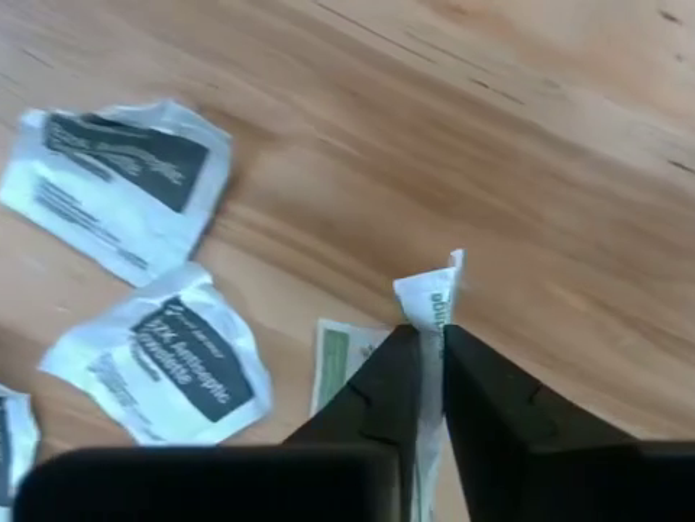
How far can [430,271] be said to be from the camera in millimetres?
115

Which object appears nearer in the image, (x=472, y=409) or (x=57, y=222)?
(x=472, y=409)

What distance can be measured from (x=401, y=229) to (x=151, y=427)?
0.300 feet

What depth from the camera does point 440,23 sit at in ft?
0.335

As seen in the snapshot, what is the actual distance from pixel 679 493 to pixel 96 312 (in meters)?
0.138

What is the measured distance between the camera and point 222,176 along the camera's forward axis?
119 mm

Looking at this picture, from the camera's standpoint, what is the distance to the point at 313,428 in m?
0.062

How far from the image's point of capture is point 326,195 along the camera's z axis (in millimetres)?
116

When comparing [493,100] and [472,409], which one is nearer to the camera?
[472,409]

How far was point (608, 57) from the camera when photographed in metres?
0.097

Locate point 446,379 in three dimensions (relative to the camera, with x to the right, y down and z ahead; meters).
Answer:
(0.020, 0.023, 0.092)

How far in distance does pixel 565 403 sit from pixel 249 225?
0.276 ft

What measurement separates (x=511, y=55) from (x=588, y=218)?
41 mm

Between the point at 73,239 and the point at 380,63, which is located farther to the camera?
the point at 73,239

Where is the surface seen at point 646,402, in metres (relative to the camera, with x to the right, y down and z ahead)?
(0.076, 0.036, 0.113)

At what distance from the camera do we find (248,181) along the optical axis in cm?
11.9

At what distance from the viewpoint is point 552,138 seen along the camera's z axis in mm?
103

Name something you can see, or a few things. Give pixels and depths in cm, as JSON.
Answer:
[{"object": "narrow green-and-white packet", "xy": [430, 296], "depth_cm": 11.5}]
